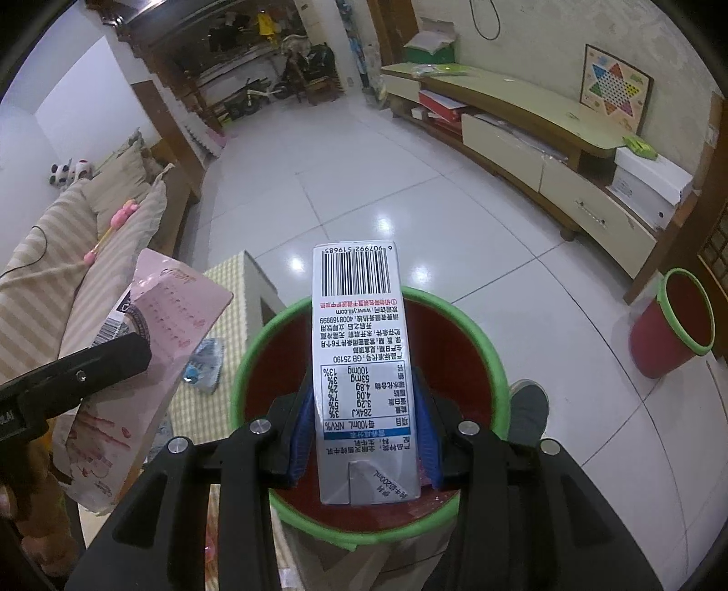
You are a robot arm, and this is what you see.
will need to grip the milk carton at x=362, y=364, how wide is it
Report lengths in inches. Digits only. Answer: 1.5
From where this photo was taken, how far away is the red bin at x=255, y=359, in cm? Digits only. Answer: 26.1
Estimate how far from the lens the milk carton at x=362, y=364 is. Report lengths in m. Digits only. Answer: 0.105
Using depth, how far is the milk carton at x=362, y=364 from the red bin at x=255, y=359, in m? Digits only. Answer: 0.193
